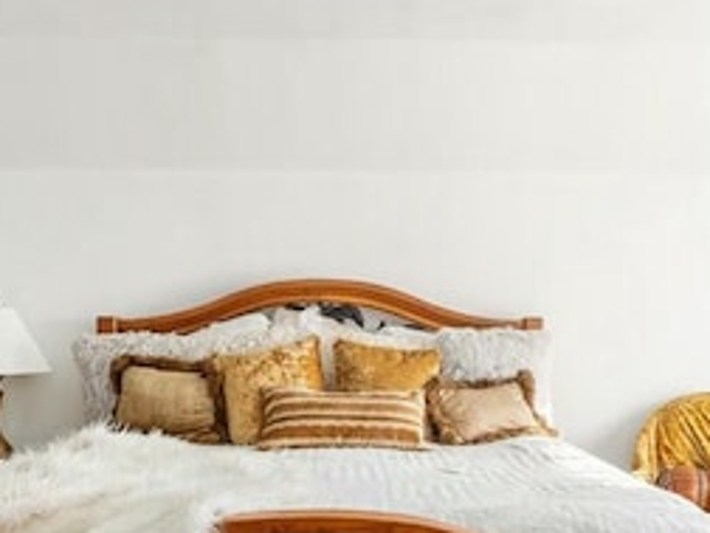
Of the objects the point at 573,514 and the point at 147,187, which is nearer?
the point at 573,514

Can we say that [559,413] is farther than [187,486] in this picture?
Yes

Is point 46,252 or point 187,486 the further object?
point 46,252

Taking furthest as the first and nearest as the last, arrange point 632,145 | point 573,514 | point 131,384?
point 632,145 → point 131,384 → point 573,514

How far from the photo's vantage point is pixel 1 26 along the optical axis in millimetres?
3416

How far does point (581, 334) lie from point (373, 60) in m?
1.52

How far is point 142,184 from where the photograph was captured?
401 centimetres

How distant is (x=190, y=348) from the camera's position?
3546mm

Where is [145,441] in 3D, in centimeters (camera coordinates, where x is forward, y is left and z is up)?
(285, 67, -56)

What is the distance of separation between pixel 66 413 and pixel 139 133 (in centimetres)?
127

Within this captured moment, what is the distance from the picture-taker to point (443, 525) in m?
1.74

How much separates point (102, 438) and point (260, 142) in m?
1.59

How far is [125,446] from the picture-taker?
2730mm

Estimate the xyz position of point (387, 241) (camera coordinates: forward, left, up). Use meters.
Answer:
(4.02, -0.14, 0.11)

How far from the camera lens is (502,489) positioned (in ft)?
7.20

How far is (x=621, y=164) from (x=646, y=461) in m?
1.30

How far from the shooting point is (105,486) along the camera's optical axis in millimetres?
2124

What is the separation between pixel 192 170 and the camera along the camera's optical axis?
4011mm

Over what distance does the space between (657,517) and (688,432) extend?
7.12 feet

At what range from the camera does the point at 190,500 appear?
1.76 meters

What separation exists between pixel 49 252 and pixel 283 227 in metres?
1.04

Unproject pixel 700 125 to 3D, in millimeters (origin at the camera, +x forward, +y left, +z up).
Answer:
(3879, -1465, 591)

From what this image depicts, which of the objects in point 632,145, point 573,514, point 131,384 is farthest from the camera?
point 632,145
